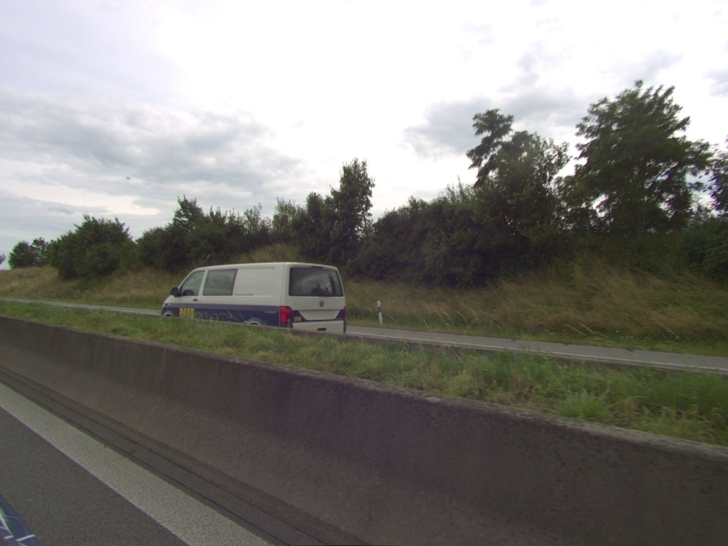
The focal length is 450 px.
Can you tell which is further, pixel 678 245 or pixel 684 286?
pixel 678 245

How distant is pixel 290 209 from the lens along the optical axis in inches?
1626

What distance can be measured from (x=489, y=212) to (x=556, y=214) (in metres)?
3.57

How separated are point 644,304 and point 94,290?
53.0 metres

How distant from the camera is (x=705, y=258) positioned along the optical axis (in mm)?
18647

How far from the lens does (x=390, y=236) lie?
27025mm

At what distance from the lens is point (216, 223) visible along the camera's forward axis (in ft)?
153

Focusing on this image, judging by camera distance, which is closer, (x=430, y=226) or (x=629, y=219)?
(x=629, y=219)

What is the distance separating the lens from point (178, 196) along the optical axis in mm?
45295

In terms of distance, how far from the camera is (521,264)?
22.4m

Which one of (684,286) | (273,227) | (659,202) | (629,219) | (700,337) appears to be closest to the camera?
(700,337)

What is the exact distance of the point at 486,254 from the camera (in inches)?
918

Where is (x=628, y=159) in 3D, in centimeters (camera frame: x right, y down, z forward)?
(1097, -457, 1926)

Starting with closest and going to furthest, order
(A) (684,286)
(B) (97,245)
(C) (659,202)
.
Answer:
(A) (684,286) < (C) (659,202) < (B) (97,245)

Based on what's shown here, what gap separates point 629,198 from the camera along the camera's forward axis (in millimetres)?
21176

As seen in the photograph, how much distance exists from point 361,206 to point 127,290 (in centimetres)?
3029

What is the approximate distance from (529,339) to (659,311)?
15135 mm

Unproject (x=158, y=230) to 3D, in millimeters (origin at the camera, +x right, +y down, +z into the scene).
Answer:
(-22044, -4401, 47911)

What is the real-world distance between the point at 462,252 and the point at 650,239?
316 inches

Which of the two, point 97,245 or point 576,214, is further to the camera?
point 97,245

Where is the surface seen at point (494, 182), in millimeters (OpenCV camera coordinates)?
(6568, -4441, 23185)

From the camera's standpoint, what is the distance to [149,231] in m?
48.1

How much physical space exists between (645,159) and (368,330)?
2003 centimetres
